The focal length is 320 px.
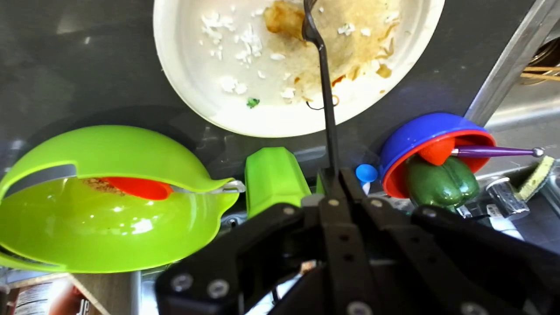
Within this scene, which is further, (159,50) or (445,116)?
(445,116)

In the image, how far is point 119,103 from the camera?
0.933 ft

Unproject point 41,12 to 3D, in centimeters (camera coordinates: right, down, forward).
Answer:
(-16.0, -9.7, 21.5)

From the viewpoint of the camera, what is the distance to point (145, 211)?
35.7 centimetres

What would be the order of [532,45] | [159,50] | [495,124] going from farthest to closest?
[495,124]
[532,45]
[159,50]

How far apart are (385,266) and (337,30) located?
0.219 meters

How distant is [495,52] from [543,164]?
13.76 inches

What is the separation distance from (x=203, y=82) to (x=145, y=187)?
0.137 m

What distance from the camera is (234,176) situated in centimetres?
41.3

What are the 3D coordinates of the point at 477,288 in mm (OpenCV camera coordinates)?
(46, 31, 75)

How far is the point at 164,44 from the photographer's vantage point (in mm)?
225

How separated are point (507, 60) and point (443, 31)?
0.106 meters

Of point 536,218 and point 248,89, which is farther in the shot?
point 536,218

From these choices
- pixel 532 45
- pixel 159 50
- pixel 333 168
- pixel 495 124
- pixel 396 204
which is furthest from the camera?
pixel 495 124

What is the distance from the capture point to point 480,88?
37.3 centimetres

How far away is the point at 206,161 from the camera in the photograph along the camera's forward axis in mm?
376

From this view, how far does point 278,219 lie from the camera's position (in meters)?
0.114

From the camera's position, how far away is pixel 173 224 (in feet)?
1.170

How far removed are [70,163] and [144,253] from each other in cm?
16.9

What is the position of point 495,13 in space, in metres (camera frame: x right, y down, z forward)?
(0.195, -0.131, 0.292)

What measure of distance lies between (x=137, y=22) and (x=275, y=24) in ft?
0.332

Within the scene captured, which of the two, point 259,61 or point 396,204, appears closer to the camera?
point 259,61

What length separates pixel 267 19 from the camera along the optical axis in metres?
0.245
